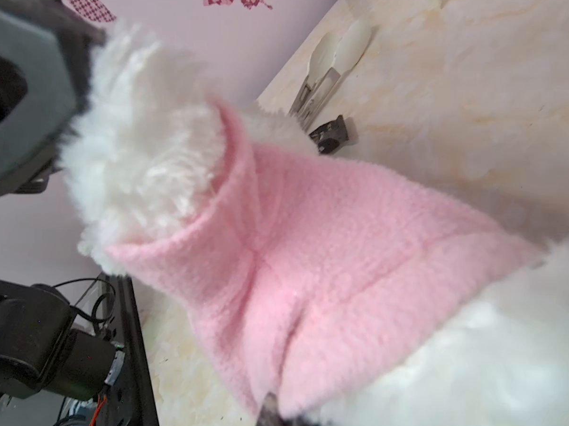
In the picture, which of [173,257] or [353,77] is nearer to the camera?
[173,257]

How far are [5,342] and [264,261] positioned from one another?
12.89 inches

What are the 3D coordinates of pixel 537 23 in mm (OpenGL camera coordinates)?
(215, 150, -276)

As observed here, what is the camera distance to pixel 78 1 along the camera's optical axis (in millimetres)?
531

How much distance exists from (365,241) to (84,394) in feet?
1.259

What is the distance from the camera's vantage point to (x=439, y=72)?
32.2 centimetres

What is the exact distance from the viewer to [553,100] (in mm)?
224

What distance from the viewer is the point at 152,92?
0.063m

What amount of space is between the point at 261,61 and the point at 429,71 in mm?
441

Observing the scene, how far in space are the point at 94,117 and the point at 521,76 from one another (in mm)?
305

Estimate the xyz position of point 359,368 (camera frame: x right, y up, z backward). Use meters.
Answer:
(0.016, -0.032, -0.069)

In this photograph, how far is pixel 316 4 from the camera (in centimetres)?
71.8

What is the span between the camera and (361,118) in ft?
1.197

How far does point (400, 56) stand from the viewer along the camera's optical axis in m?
0.384

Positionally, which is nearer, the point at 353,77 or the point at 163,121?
the point at 163,121

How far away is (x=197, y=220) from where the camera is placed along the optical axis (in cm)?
6.8

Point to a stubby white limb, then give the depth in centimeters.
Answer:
[139,153], 6.5 centimeters

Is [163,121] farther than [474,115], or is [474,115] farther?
[474,115]
